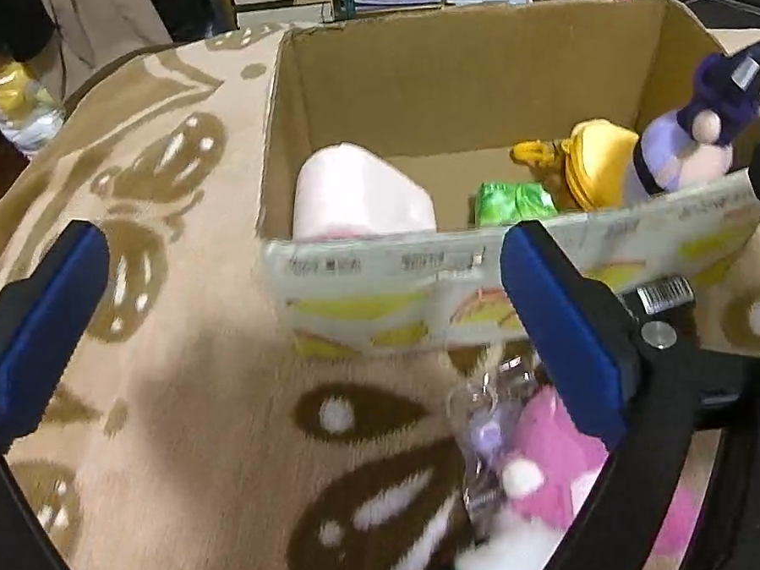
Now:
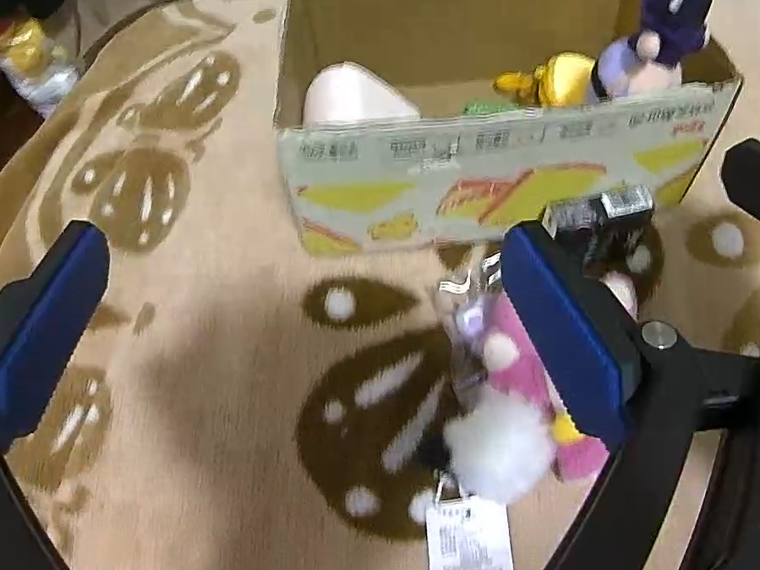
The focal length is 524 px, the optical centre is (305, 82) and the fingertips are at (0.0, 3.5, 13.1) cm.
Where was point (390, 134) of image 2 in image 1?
[401, 247]
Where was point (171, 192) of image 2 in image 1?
[147, 273]
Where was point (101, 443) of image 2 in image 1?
[73, 549]
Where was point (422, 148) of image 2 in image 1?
[438, 261]
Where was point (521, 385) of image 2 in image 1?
[545, 511]
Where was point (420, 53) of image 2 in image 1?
[428, 122]
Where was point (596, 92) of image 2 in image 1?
[641, 179]
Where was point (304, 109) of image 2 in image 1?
[296, 197]
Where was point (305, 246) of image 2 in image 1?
[297, 350]
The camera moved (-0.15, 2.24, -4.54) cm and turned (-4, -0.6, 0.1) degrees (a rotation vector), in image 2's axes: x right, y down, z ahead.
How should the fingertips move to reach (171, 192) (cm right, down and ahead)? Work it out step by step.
Same point in image 1: (147, 273)
Lens distortion: too large to triangulate
Depth ≈ 36.2 cm
Right of the camera ≈ -9.6 cm
Down from the camera ≈ 7.9 cm
From the fingertips = (right, down, depth) - fingertips = (-9.6, 7.9, 36.2) - (0.0, 3.5, 13.1) = (-9.6, 4.4, 23.1) cm
Between the fingers? no
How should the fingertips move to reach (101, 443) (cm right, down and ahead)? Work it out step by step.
Same point in image 1: (73, 549)
Lens distortion: too large to triangulate
Depth ≈ 22.7 cm
Right of the camera ≈ -11.5 cm
Down from the camera ≈ 20.5 cm
From the fingertips = (right, down, depth) - fingertips = (-11.5, 20.5, 22.7) - (0.0, 3.5, 13.1) = (-11.5, 17.0, 9.6) cm
Between the fingers? no
